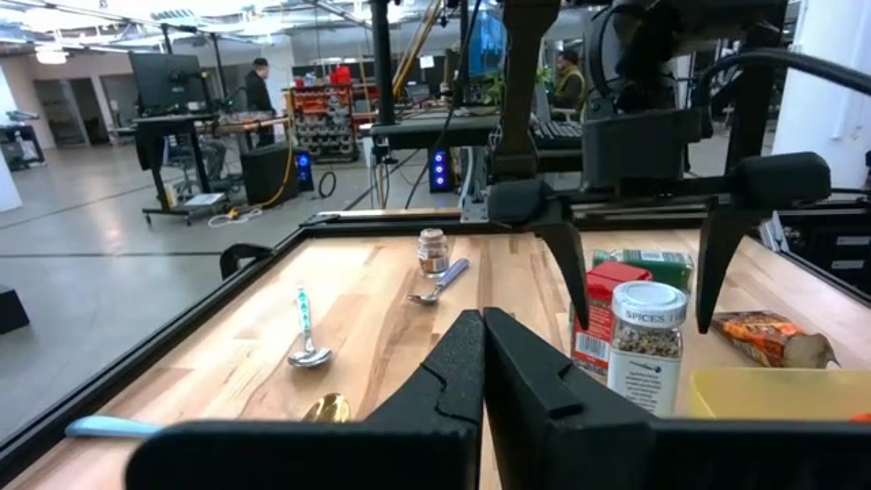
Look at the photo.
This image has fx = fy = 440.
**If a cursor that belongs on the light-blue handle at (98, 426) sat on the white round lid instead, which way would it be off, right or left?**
Right.

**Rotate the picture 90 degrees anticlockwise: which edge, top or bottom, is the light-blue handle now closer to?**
Bottom.

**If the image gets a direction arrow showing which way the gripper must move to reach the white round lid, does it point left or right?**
Right.

